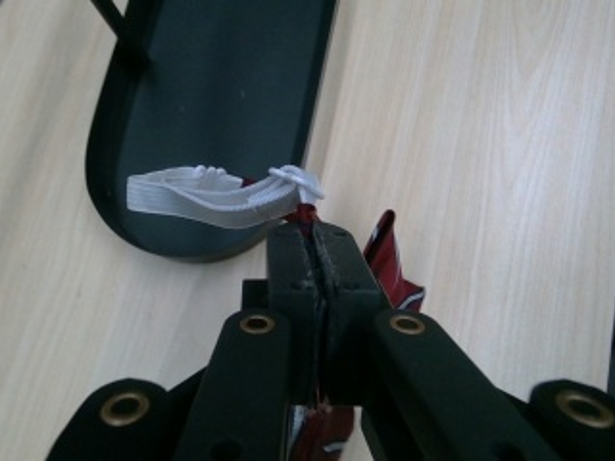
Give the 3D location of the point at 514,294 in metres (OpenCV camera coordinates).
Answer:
(0.128, 0.040, 0.272)

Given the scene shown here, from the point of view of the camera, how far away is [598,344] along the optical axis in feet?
0.866

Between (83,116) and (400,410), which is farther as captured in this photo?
(83,116)

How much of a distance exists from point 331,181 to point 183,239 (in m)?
0.112

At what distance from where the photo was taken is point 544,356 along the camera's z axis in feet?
0.866

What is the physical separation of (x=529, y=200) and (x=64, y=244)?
328 millimetres

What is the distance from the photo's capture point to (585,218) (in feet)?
0.920

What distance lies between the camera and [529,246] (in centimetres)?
27.8

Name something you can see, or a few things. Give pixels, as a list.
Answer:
- red blade [389, 266]

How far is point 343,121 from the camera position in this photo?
0.998 feet

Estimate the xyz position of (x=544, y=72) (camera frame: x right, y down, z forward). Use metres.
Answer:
(0.163, -0.110, 0.303)

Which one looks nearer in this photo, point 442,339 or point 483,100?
point 442,339

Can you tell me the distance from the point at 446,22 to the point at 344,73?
8.4 centimetres

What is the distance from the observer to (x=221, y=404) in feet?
0.177

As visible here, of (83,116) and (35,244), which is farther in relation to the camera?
(83,116)

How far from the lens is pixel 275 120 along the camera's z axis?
0.305 m

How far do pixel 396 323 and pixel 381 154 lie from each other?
23.4 cm

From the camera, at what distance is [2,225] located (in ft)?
0.995
